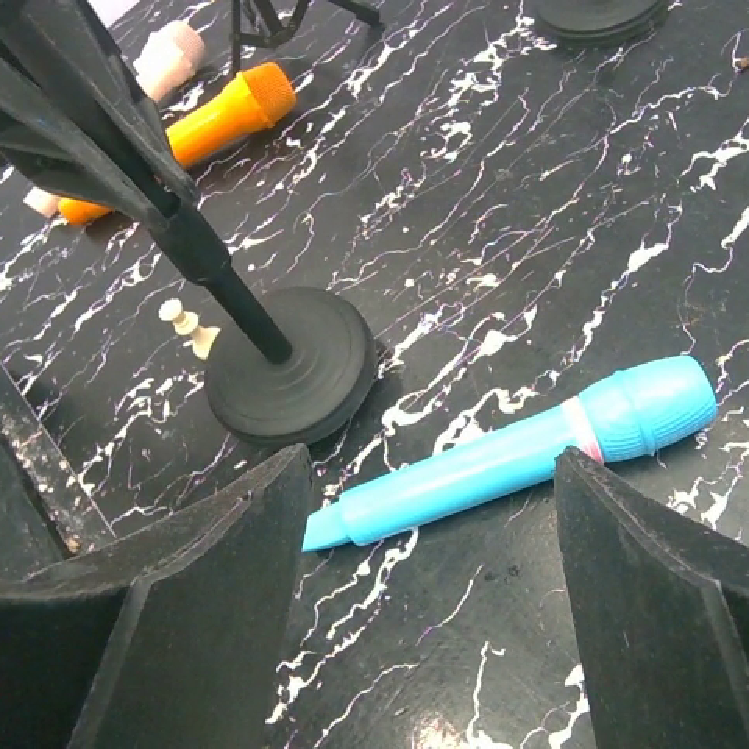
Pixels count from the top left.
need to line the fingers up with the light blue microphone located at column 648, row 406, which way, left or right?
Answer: right
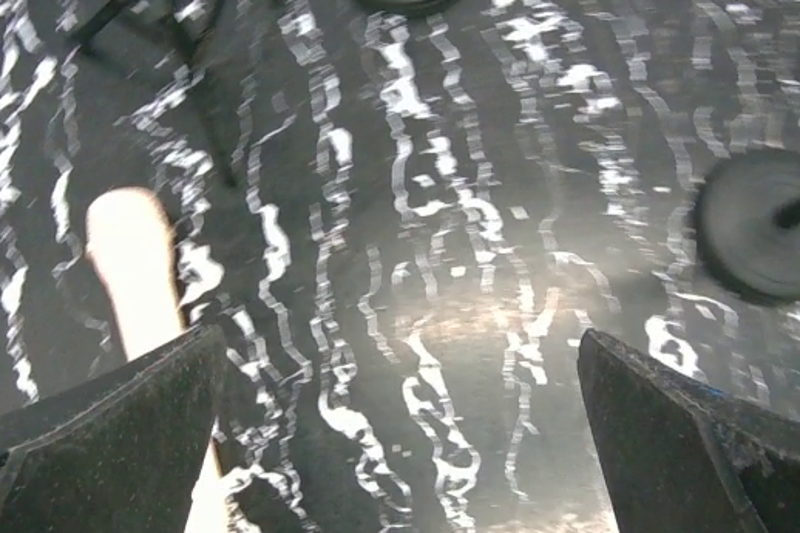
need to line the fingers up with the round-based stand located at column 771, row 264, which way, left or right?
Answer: right
